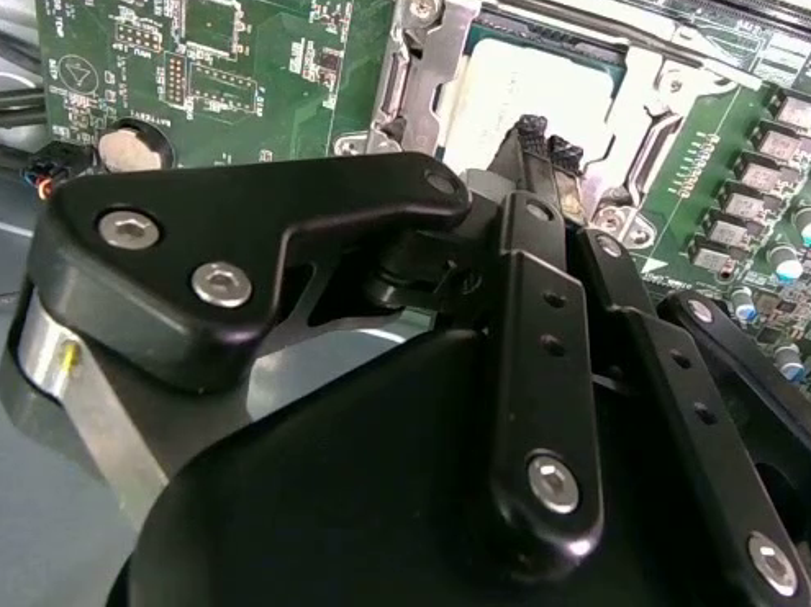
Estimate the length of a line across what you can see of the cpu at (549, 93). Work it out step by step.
Physical span: about 4.8 cm
Opposite edges: (438, 110), (613, 84)
Span in pixels = sqrt((613 - 438)^2 + (110 - 84)^2) = 177 px
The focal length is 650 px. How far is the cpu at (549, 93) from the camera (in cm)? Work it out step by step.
Distance from the camera = focal length * physical span / span in pixels = 650 * 4.8 / 177 = 17.6 cm
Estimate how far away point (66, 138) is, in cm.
20.8
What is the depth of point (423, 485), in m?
0.07
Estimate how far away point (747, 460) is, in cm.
7.8
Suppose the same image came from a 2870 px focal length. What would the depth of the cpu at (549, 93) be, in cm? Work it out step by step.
Distance from the camera = focal length * physical span / span in pixels = 2870 * 4.8 / 177 = 77.8 cm
